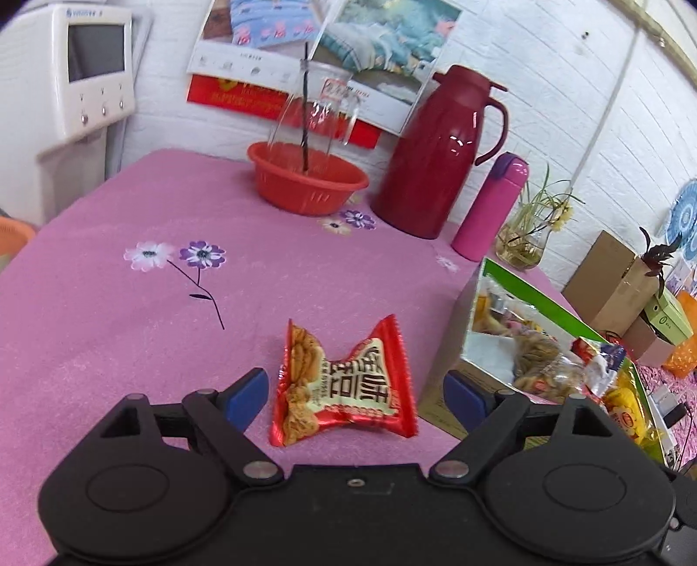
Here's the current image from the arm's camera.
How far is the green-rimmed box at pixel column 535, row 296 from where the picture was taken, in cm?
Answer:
I'd say 35.1 centimeters.
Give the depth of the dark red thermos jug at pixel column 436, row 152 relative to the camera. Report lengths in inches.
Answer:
About 18.1 inches from the camera.
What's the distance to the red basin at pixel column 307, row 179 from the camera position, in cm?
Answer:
Roughly 37.3 centimeters.
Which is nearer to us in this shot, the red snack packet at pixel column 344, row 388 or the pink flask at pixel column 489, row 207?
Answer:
Pretty sure it's the red snack packet.
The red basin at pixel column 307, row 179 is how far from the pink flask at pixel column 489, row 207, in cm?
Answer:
approx 29.7 centimeters
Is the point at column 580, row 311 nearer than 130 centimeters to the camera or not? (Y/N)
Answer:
Y.
